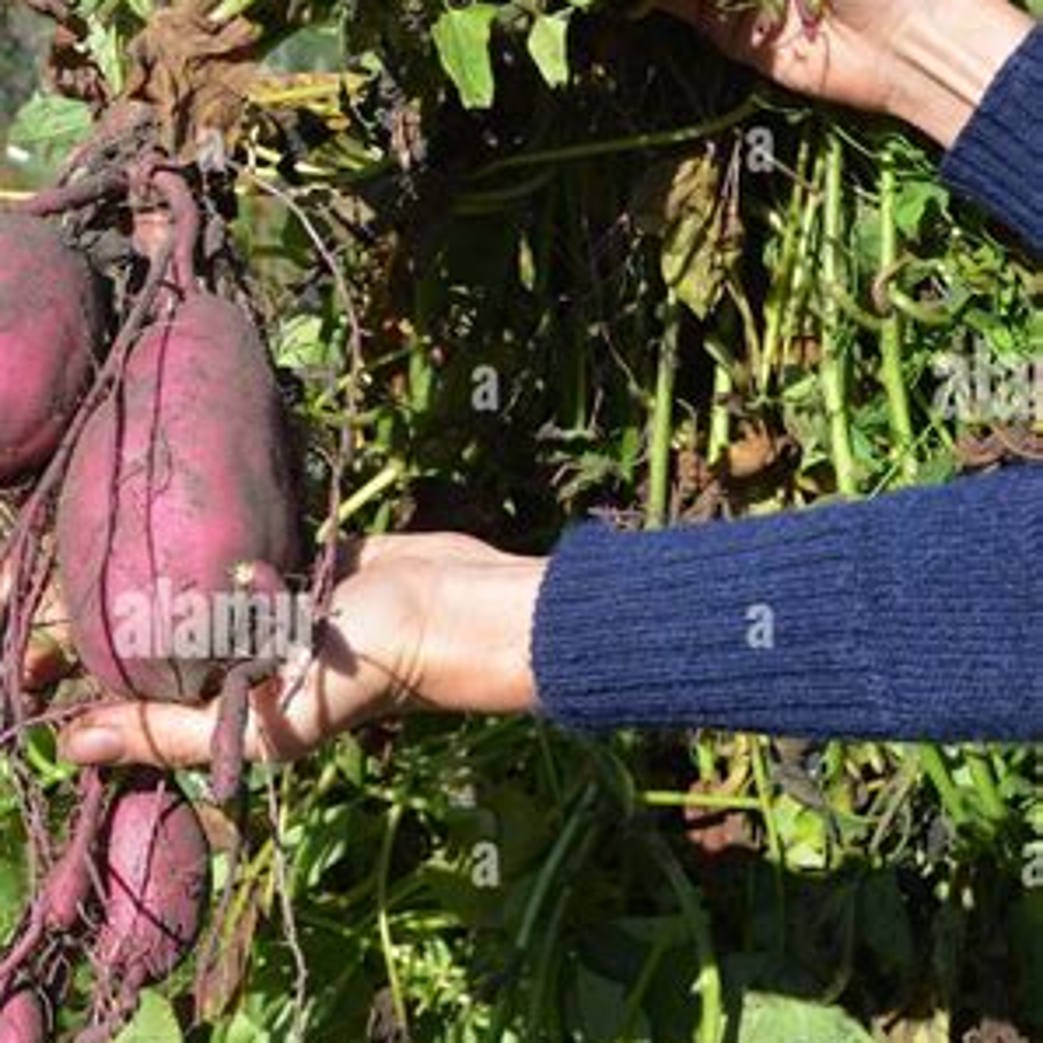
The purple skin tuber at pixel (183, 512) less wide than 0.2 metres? Yes
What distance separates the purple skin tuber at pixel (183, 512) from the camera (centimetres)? Looks like 141.2 centimetres.
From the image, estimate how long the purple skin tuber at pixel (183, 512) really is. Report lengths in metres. About 0.143 metres, I think.
